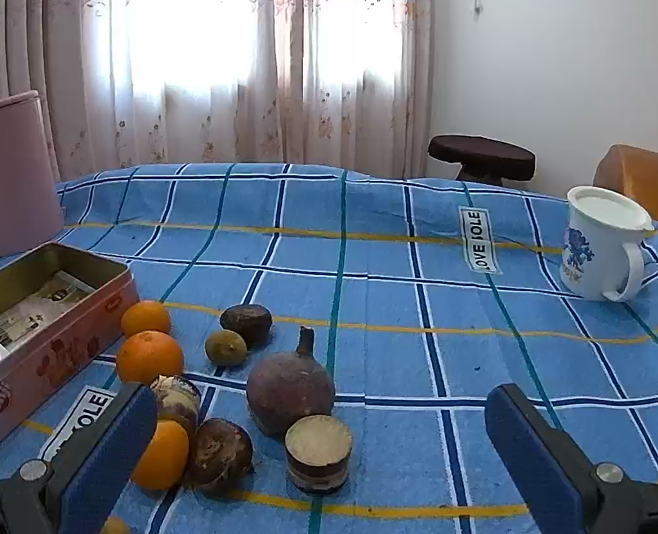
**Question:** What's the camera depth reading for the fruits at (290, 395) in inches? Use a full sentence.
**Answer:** The camera sees the fruits at (290, 395) at a depth of 7.9 inches.

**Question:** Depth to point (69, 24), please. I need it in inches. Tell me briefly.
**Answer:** The depth of point (69, 24) is 30.7 inches.

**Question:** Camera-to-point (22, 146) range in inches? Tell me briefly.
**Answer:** The depth of point (22, 146) is 15.4 inches.

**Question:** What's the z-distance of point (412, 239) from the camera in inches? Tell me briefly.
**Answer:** By my estimate, point (412, 239) is 17.4 inches from the camera.

